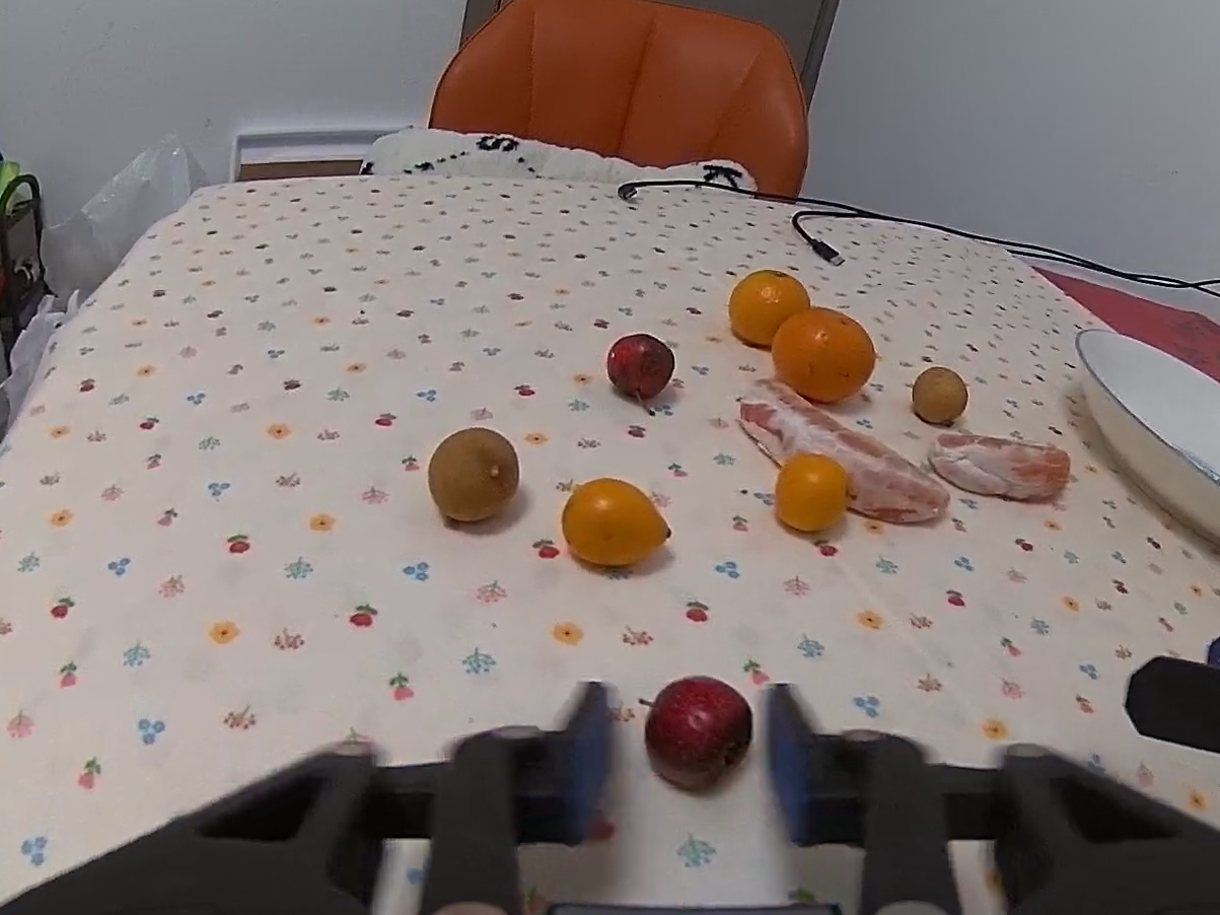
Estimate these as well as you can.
> Pushing a blind up over this picture from the bottom, which disappears first: the dark red fruit at column 700, row 731 or the orange chair at column 624, row 90? Answer in JSON.
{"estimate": "the dark red fruit"}
> Moving straight from the camera at a steady speed, which of the dark red fruit at column 700, row 731 or the orange chair at column 624, row 90 would be reached sooner? Answer in JSON.
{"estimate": "the dark red fruit"}
